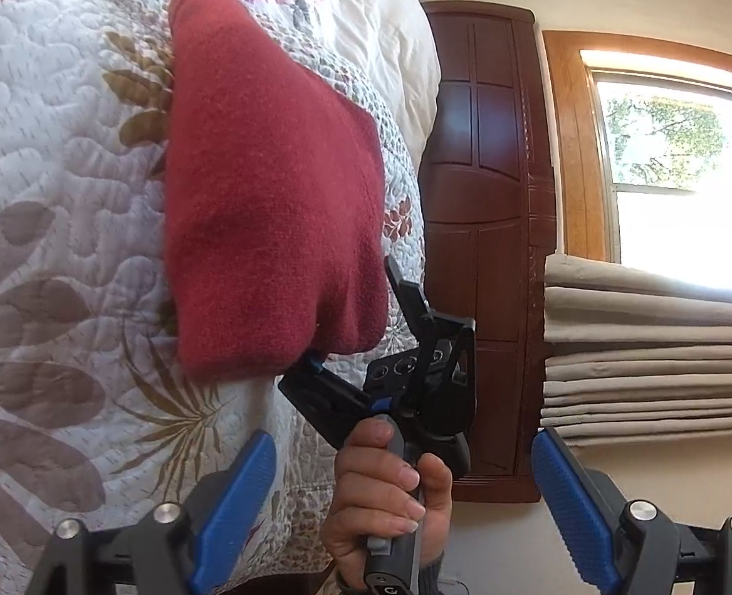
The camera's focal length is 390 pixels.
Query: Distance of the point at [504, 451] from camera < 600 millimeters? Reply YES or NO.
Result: NO
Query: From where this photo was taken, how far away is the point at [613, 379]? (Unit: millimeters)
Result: Its depth is about 861 millimeters.
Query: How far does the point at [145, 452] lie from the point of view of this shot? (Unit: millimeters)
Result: 167 millimeters or so.
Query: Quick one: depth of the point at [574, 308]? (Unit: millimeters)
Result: Roughly 927 millimeters.
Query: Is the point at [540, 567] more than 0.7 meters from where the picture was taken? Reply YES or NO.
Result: YES
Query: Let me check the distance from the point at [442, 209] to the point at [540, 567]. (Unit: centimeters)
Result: About 124.2 centimeters.
